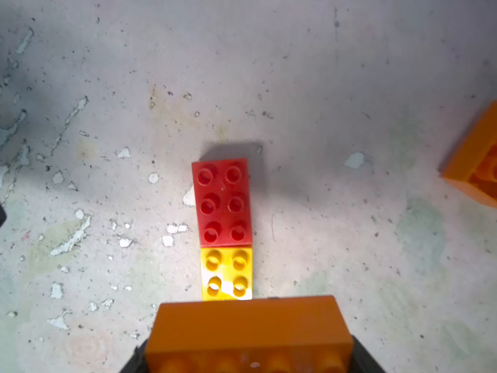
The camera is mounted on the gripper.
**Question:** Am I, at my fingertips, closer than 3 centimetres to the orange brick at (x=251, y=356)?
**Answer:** yes

